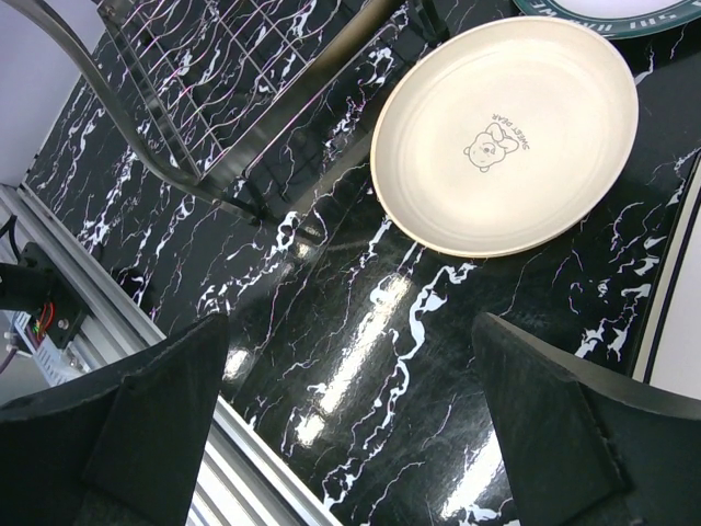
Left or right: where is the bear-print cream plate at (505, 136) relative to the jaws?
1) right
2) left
1

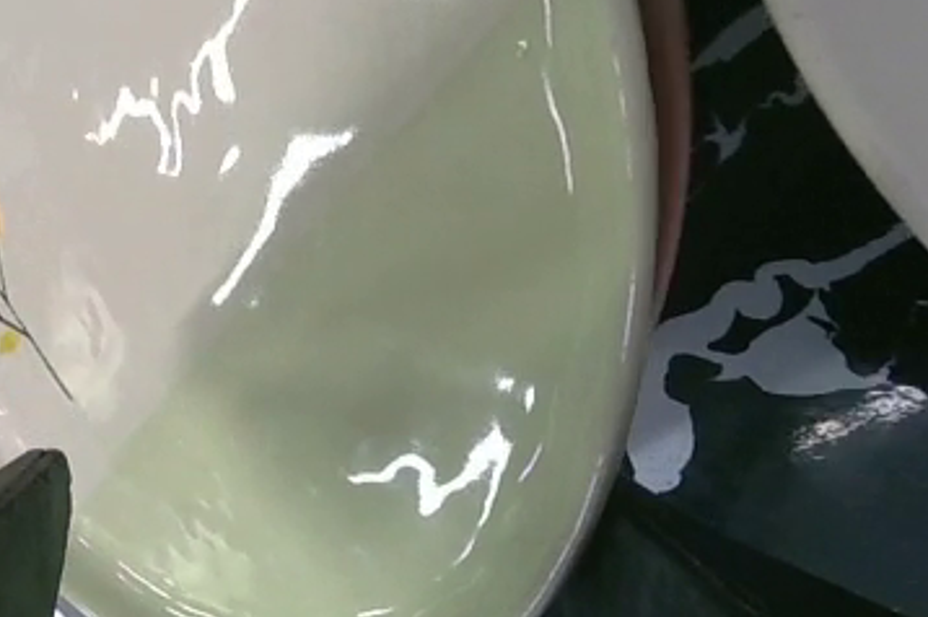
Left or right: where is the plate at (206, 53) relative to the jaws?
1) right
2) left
2

